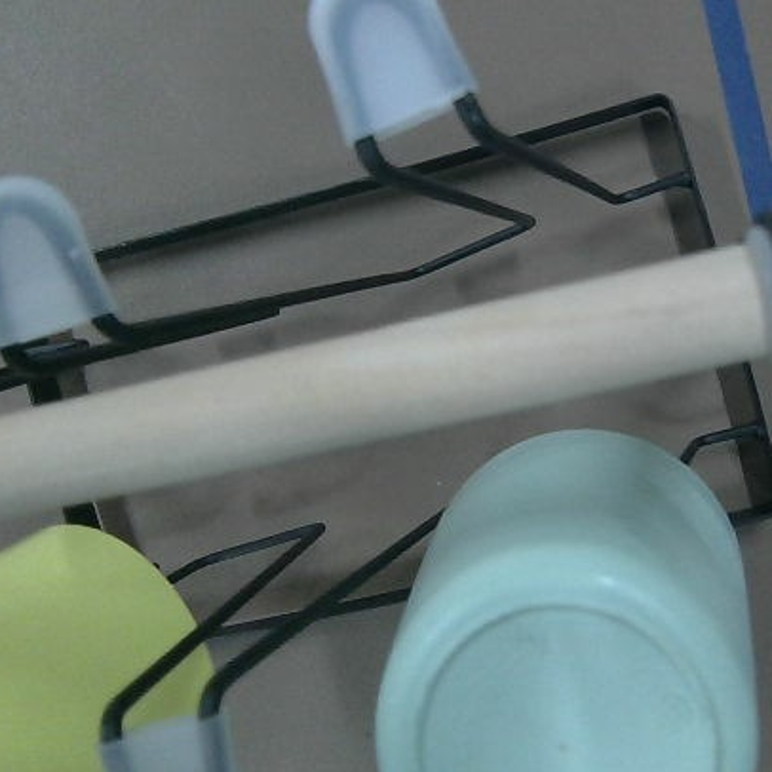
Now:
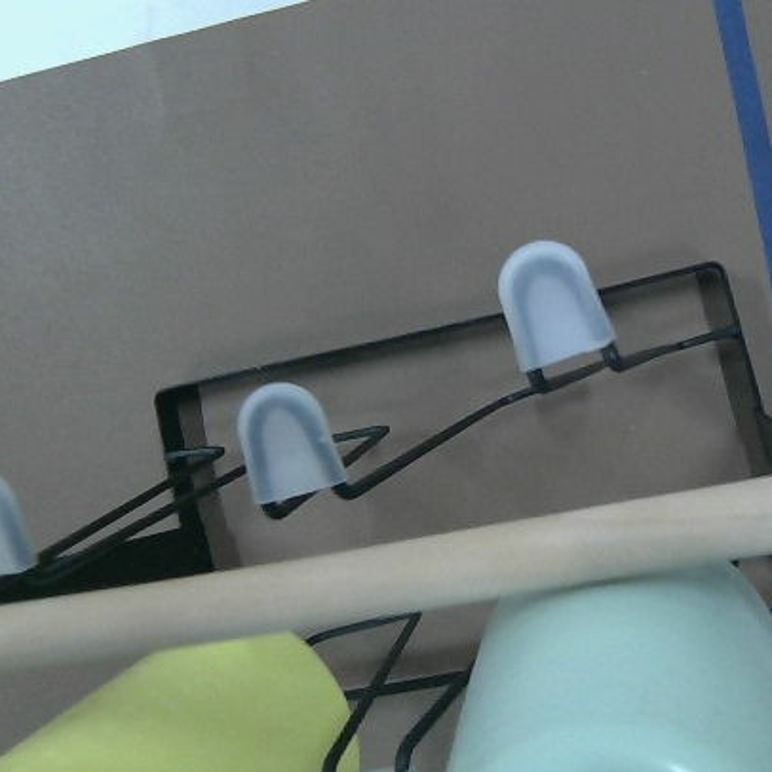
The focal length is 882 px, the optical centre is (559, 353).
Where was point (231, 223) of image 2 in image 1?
[84, 79]
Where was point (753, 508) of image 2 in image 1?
[662, 297]
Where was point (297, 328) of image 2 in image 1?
[169, 202]
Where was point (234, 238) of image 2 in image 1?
[89, 97]
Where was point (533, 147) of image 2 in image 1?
out of view
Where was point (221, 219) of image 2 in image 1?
[73, 75]
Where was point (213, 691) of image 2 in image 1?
[12, 619]
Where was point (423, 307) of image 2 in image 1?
[316, 170]
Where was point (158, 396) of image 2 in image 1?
hidden
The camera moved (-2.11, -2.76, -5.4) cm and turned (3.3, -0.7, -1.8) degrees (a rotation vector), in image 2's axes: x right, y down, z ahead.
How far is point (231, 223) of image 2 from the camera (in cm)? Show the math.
In image 1: (84, 79)
Lens distortion: small
Corrected for the turn = (84, 79) rotated by (-3.3, 0.7, 1.8) degrees = (113, 121)
Shift in x = 113 - 231 = -118 px
Pixels from centre = 113 - 559 = -446 px
Depth = (focal length * move right - pixels from centre * move ahead) / shift = (882 * (-2.11) - (-446) * (-5.4)) / (-118) = (-1861.02 - 2408.4) / (-118) = -4269.42 / (-118) = 36.2 cm
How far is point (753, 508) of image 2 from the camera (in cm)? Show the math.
In image 1: (662, 297)
Lens distortion: small
Corrected for the turn = (662, 297) rotated by (-3.3, 0.7, 1.8) degrees = (674, 351)
Shift in y = 351 - 508 = -157 px
Pixels from centre = 351 - 353 = -2 px
Depth = (focal length * move down - pixels from centre * move ahead) / shift = (882 * (-2.76) - (-2) * (-5.4)) / (-157) = (-2434.32 - 10.8) / (-157) = -2445.12 / (-157) = 15.6 cm
